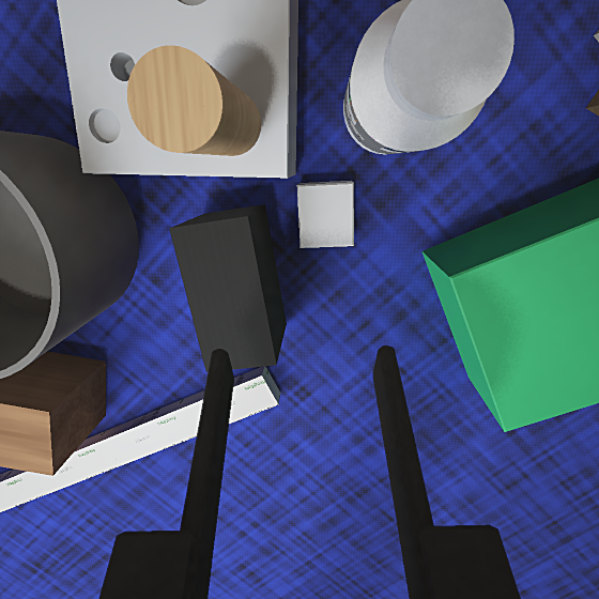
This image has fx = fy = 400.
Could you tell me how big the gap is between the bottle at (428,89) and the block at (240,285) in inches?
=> 2.3 inches.
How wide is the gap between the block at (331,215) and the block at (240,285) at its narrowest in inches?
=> 0.7 inches.
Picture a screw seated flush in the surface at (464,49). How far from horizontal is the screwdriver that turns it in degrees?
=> 90 degrees.
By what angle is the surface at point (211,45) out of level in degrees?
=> 0 degrees.
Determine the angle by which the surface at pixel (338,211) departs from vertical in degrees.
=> 90 degrees.
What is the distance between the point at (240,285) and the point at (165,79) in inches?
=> 3.7 inches.
